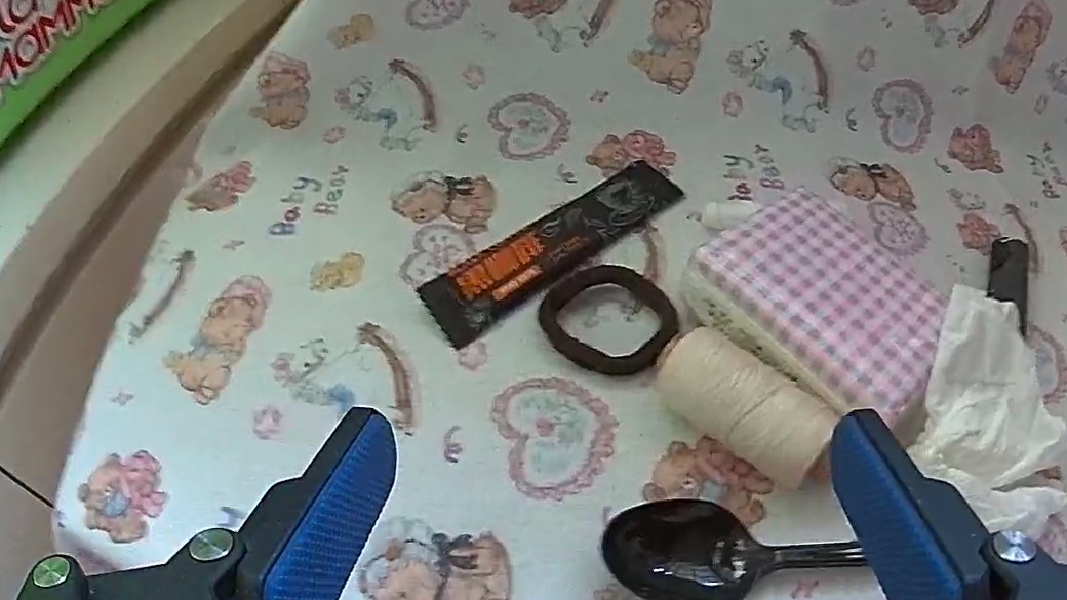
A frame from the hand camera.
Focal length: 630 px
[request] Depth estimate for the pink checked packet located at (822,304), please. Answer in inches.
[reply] 6.3 in
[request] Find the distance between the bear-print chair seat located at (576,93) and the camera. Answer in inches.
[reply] 10.0 in
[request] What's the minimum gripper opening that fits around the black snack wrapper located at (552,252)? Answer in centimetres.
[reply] 2.0 cm
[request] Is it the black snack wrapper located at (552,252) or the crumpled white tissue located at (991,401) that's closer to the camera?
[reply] the crumpled white tissue
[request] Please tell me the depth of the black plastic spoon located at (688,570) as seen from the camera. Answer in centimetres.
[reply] 12.8 cm
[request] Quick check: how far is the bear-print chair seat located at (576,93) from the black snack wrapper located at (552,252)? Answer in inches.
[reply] 3.4 in
